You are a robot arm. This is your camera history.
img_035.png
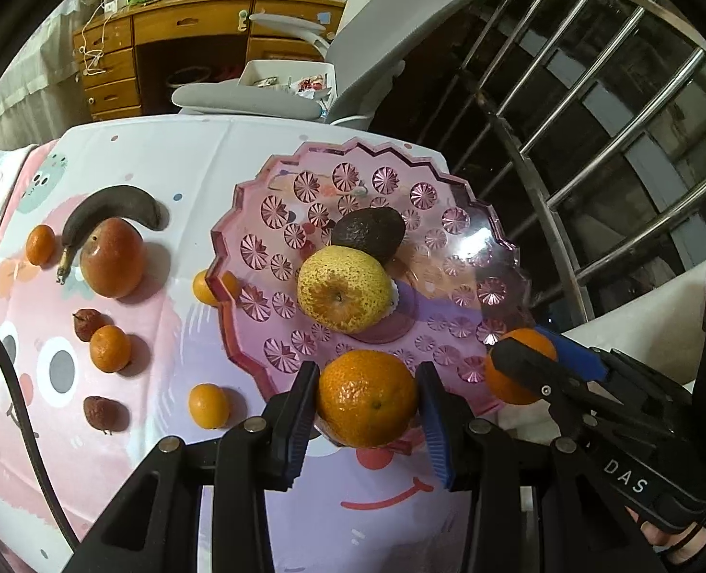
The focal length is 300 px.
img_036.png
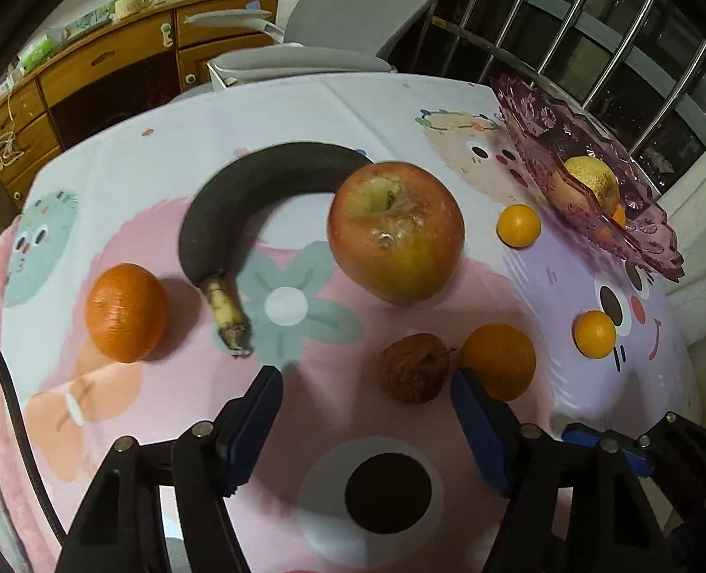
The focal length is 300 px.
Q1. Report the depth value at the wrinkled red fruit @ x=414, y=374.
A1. 114 mm

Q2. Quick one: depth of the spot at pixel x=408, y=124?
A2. 245 mm

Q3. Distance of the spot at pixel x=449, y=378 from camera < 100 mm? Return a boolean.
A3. False

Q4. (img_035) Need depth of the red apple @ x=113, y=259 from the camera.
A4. 180 mm

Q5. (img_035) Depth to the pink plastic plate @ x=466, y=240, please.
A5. 289 mm

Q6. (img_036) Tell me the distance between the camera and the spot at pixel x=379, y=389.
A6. 131 mm

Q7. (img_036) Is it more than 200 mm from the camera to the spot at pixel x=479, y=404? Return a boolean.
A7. False

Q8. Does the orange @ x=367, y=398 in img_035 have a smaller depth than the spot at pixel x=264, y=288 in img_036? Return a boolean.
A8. True

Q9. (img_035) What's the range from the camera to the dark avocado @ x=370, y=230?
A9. 242 mm

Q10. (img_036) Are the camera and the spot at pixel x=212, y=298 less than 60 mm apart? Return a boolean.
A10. False

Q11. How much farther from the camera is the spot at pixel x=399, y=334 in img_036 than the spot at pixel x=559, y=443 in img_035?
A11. 88 mm

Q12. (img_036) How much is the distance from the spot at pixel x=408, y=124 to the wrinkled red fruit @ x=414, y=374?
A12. 231 mm

